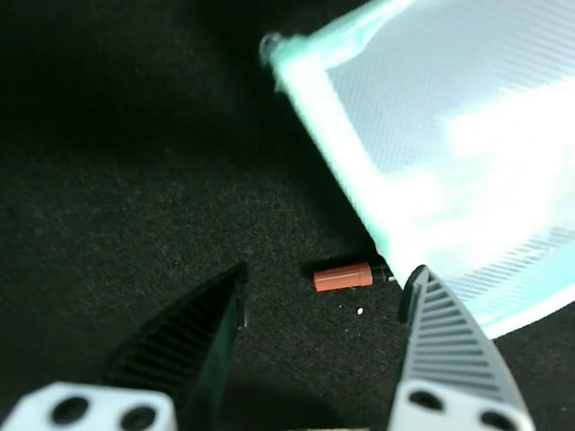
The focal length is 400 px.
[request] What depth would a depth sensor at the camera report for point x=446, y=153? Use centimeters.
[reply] 16.3 cm
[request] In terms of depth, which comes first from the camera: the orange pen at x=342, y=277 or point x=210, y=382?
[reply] point x=210, y=382
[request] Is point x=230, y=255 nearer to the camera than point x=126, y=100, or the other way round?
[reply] point x=126, y=100
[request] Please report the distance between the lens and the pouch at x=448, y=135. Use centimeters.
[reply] 16.0 cm
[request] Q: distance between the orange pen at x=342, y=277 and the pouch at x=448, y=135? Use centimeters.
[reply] 7.5 cm
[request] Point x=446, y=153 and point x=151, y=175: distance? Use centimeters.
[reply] 12.3 cm
